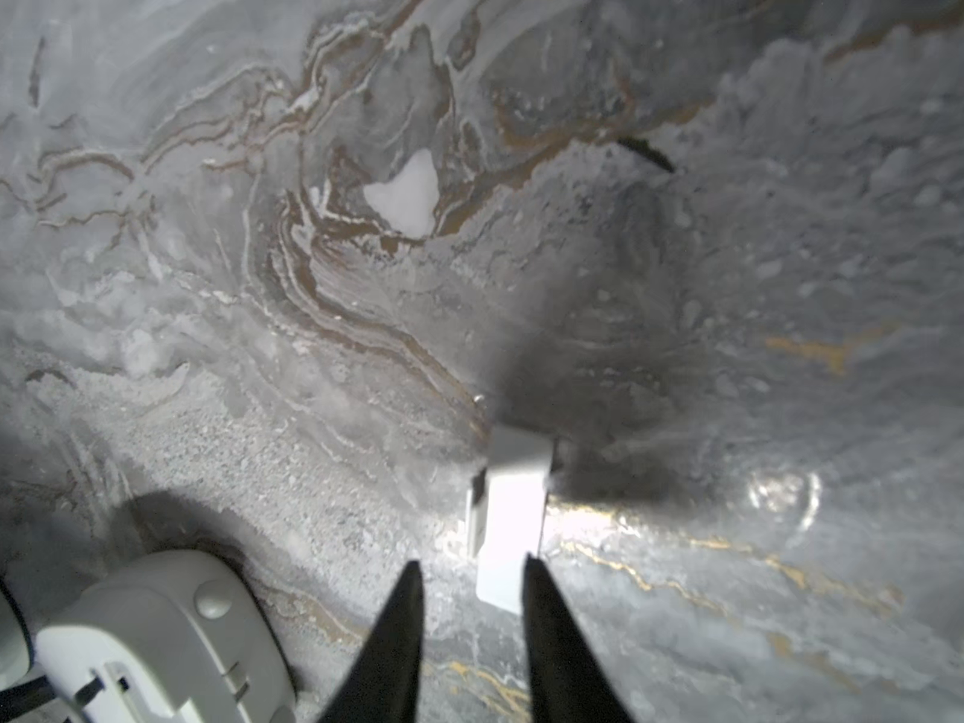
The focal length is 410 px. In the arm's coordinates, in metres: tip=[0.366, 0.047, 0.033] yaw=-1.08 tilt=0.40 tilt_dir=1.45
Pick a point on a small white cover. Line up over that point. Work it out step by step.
Small white cover: pixel (510, 501)
Going straight down, the gripper lands at: (508, 521)
Error right in the image ≈ 0.001 m
Error up in the image ≈ 0.006 m
Image right, in the arm's axes = (cos(yaw), sin(yaw)) = (cos(-1.08), sin(-1.08)) = (0.471, -0.882)
Image up, in the arm's axes = (-sin(yaw), cos(yaw)) = (0.882, 0.471)
Move = error right * image right + error up * image up = 0.001 * (0.471, -0.882) + 0.006 * (0.882, 0.471) = (0.006, 0.002) m
Target = tip + move = (0.366, 0.047) + (0.006, 0.002) = (0.372, 0.049) m
Distance to move = sqrt(0.006^2 + 0.002^2) = 0.006 m
Already lined up (within 0.02 m)? 0.006 < 0.02, so yes
